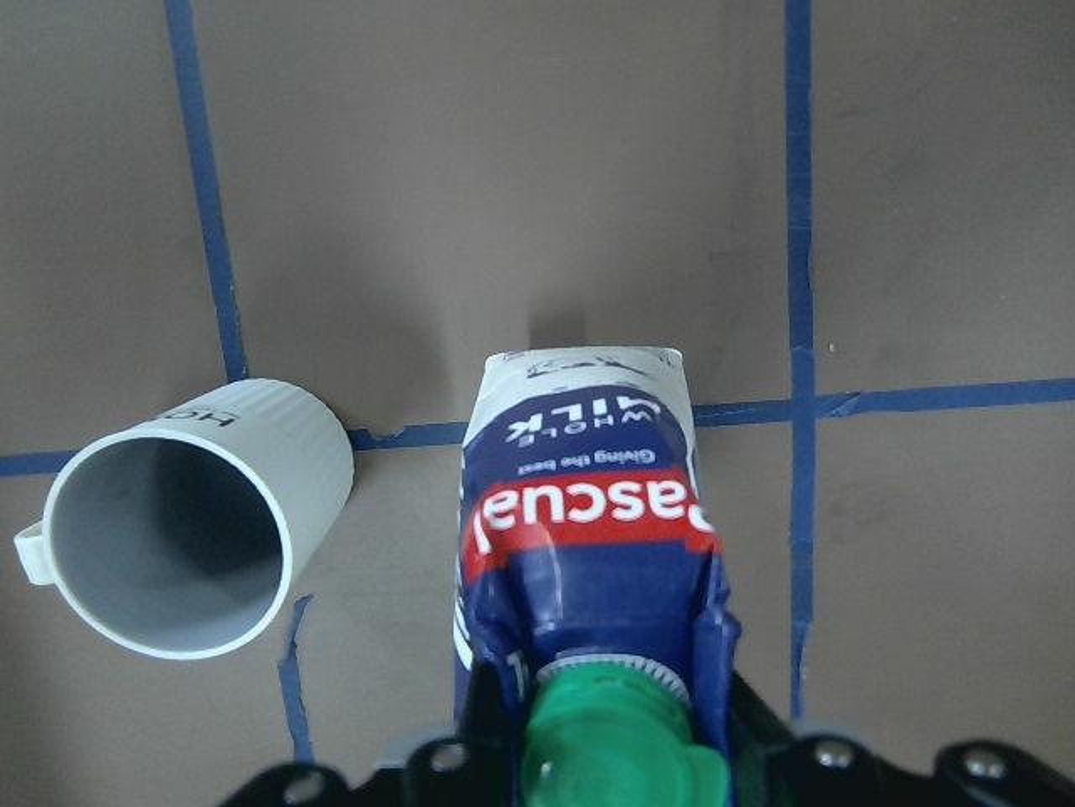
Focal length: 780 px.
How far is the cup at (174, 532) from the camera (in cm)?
29.1
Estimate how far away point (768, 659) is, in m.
0.366
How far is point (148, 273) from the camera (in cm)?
33.3
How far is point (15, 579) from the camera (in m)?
0.371
